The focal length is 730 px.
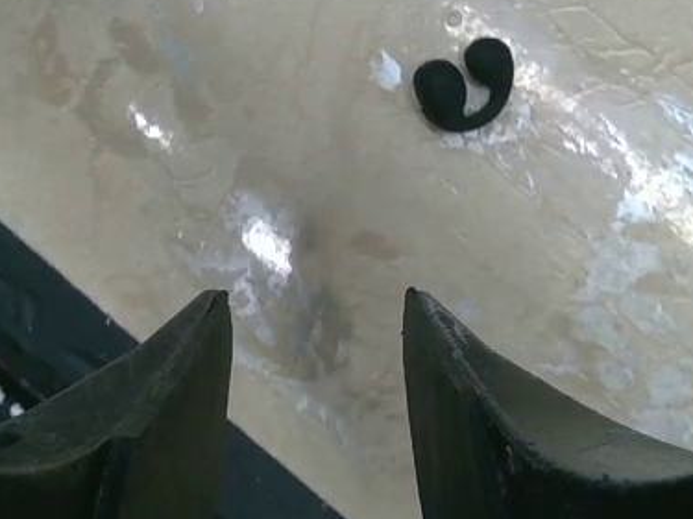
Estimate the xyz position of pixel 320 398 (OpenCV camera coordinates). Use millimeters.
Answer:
(-8, 40, 216)

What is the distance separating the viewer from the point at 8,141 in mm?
210

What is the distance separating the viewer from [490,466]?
7.4 centimetres

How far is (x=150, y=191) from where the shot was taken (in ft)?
0.686

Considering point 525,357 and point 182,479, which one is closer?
point 182,479

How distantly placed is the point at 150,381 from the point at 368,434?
0.130 m

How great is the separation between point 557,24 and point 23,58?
15.1 centimetres

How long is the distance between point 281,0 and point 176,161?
0.178 feet

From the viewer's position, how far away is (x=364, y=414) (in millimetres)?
215

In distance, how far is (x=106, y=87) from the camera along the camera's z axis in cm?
20.5

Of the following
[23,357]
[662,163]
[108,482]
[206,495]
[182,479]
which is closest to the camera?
[108,482]

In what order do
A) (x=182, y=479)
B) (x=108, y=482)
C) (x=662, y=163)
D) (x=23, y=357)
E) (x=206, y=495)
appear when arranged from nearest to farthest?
(x=108, y=482) < (x=182, y=479) < (x=206, y=495) < (x=662, y=163) < (x=23, y=357)

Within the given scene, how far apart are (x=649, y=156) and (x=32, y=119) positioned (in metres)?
0.175

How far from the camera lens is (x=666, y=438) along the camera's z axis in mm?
210

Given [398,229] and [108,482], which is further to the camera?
[398,229]

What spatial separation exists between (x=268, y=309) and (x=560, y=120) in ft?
0.319

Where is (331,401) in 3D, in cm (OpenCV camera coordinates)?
(-0.5, 4.1, 21.5)

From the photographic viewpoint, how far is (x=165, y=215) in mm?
210

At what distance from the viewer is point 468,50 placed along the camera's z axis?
7.43 inches

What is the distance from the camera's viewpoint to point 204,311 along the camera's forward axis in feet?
0.418

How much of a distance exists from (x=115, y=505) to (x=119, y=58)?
16.4 cm

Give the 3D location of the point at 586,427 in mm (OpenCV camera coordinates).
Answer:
(26, 18, 80)
